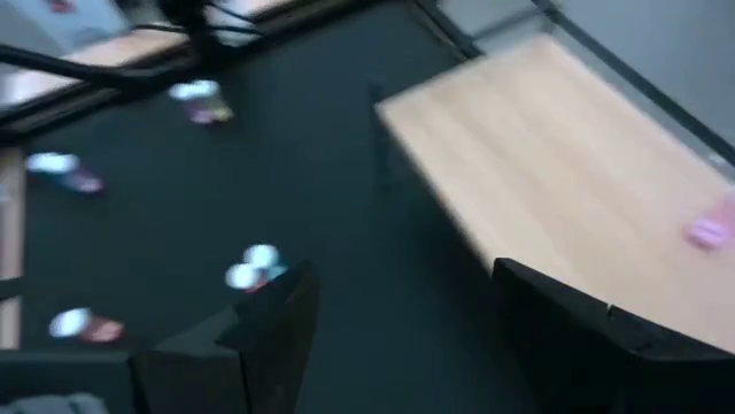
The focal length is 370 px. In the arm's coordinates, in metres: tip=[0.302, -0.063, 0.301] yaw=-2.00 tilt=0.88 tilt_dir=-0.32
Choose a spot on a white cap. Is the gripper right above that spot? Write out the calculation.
White cap: at (70, 322)
Going straight down, the gripper lands at: (419, 376)
Error right in the image ≈ -0.355 m
Error up in the image ≈ 0.047 m
Image right, in the arm's axes = (cos(yaw), sin(yaw)) = (cos(-2.00), sin(-2.00)) = (-0.416, -0.909)
Image up, in the arm's axes = (-sin(yaw), cos(yaw)) = (0.909, -0.416)
Move = error right * image right + error up * image up = -0.355 * (-0.416, -0.909) + 0.047 * (0.909, -0.416) = (0.190, 0.303) m
New position = tip + move = (0.302, -0.063) + (0.190, 0.303) = (0.492, 0.240) m
Length of the move = sqrt(0.190^2 + 0.303^2) = 0.358 m
Lined up (within 0.02 m)? 0.358 >= 0.02, so no
